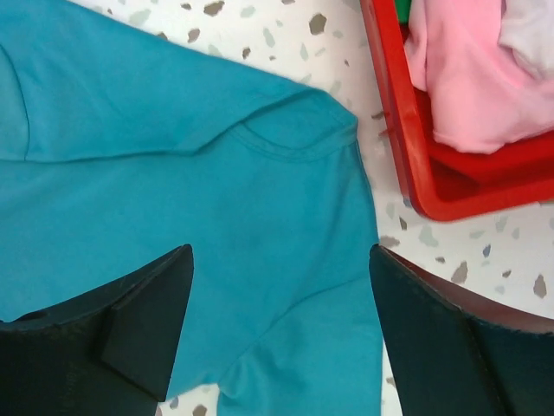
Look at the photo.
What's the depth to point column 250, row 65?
About 0.295 metres.
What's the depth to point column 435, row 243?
About 0.302 metres.
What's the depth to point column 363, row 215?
About 0.297 metres.
